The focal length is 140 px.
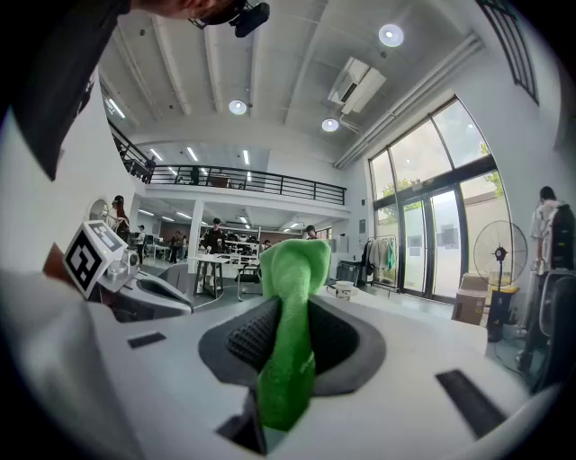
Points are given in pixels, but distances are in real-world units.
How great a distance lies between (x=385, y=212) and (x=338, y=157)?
3338mm

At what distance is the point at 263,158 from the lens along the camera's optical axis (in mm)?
6006

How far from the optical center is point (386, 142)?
3428mm

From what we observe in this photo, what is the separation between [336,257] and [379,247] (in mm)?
1826

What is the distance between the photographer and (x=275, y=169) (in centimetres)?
492.8

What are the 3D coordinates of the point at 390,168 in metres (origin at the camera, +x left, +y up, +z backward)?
(-3.061, 1.906, -3.543)

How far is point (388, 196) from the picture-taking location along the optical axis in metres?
3.559

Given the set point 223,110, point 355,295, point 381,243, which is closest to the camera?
point 355,295

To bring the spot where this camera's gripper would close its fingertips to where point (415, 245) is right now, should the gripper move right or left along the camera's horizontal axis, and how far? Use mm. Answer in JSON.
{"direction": "right", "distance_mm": 3020}

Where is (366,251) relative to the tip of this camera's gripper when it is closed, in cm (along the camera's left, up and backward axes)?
(-212.2, -59.6, -349.1)

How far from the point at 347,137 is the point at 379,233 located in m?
4.164

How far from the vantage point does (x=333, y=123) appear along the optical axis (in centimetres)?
355.3

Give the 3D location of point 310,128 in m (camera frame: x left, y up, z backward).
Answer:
(-0.690, 4.128, -4.783)

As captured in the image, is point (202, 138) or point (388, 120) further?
point (202, 138)

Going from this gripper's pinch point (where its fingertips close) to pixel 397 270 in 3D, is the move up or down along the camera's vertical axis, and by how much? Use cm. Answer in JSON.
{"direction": "down", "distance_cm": 109.1}

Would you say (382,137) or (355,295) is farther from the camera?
(382,137)

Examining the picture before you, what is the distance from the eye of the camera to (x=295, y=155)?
202.73 inches

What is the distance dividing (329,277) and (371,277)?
1.633 m

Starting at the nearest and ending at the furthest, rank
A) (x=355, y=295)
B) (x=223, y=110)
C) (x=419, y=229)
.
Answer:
(x=355, y=295) < (x=419, y=229) < (x=223, y=110)

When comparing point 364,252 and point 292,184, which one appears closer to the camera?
point 364,252

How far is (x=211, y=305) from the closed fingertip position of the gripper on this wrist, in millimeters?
2561

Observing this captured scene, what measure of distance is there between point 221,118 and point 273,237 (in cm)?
618.0

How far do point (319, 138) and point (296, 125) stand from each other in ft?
3.974

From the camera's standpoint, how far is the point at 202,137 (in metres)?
4.257

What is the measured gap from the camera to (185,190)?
373.2 cm

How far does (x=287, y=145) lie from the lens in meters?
5.030

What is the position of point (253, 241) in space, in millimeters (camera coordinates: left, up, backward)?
(1286, -409, -4270)
